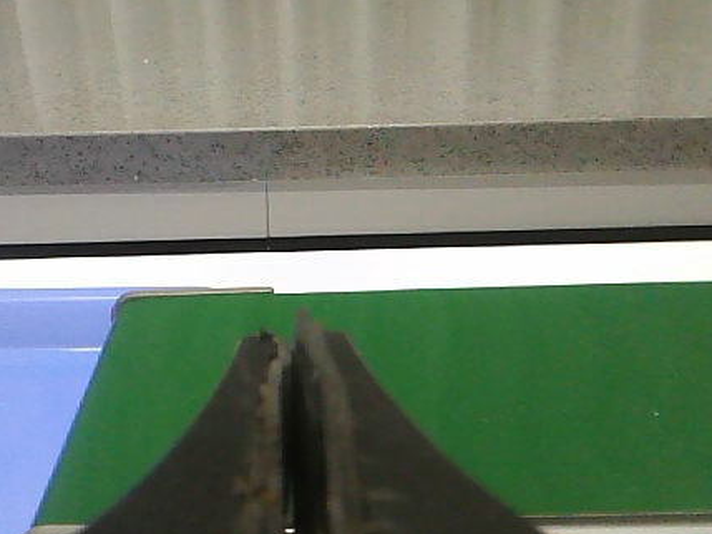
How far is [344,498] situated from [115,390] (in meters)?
0.281

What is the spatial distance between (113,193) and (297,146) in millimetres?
138

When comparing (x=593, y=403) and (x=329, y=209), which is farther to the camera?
(x=329, y=209)

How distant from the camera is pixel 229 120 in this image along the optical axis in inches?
22.38

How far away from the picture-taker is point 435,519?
6.8 cm

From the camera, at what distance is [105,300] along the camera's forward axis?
0.474 meters

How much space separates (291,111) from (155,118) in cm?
9.8

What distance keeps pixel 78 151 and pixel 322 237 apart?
185 mm

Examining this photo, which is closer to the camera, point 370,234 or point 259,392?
point 259,392

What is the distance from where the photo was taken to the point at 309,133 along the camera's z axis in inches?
21.79

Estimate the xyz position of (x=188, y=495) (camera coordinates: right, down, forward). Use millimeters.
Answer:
(-15, 20, 72)

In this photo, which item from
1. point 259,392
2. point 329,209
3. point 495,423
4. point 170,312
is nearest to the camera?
point 259,392

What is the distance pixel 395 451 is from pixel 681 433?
0.861 feet

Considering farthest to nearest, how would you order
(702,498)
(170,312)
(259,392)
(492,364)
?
(170,312), (492,364), (702,498), (259,392)

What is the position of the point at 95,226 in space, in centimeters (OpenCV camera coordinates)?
(-19.1, -2.9, 58.7)

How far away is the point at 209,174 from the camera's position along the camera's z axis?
22.32 inches

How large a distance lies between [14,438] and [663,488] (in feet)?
0.980

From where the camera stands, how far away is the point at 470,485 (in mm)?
76

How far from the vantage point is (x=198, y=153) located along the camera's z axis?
0.557 m

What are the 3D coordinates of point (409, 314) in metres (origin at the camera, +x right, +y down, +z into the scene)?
(0.024, 0.022, 0.386)

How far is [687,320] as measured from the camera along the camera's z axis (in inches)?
15.01

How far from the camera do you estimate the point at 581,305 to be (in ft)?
1.284

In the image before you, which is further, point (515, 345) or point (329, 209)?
point (329, 209)
